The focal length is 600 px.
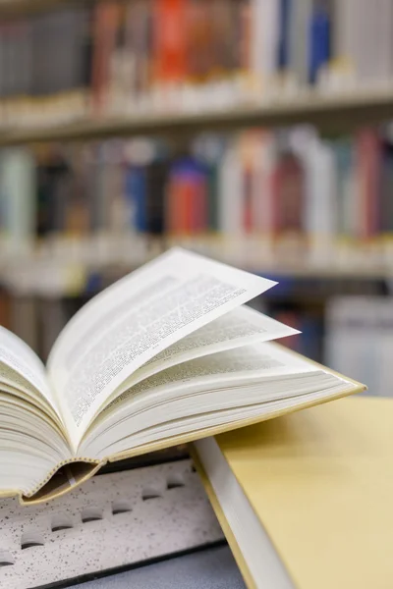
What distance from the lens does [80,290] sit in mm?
1631

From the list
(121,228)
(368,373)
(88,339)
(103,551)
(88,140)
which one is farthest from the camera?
(88,140)

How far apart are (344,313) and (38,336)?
0.89m

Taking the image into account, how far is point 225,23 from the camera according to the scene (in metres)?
1.41

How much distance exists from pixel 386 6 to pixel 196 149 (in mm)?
711

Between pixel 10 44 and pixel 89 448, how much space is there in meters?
1.58

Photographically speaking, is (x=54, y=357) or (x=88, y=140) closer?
(x=54, y=357)

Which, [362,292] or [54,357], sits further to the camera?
[362,292]

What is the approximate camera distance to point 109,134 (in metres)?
1.86

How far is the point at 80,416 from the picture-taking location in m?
0.38

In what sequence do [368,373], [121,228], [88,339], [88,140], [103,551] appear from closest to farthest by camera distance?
[103,551] → [88,339] → [368,373] → [121,228] → [88,140]

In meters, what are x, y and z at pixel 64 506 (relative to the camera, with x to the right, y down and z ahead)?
(-0.08, 0.14, 0.39)

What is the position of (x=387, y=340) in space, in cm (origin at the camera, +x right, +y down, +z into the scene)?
(39, 9, 124)

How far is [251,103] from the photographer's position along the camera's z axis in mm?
1384

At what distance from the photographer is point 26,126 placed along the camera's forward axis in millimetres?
1641

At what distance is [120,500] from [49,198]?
1351 millimetres

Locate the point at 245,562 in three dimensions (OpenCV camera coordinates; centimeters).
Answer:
(3, 15, 34)

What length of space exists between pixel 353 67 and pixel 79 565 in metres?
1.21

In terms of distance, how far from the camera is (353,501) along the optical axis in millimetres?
331

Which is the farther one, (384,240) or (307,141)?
(307,141)

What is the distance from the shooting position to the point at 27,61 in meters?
1.62

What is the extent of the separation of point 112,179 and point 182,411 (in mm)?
1260

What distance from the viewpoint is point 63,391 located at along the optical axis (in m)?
0.45
